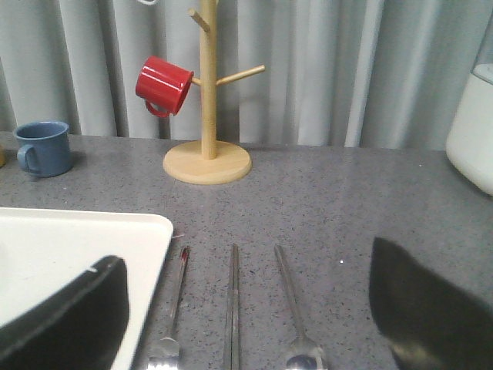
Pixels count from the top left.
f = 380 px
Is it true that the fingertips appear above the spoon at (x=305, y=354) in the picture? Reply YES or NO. YES.
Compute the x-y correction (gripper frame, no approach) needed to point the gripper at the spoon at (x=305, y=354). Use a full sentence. In gripper coordinates, pointing the fingers straight at the spoon at (x=305, y=354) calls for a shift of 5 cm to the right and 19 cm down.
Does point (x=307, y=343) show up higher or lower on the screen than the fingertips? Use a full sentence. In the image, point (x=307, y=343) appears lower than the fingertips.
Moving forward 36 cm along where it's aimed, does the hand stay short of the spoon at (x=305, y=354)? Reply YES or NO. NO
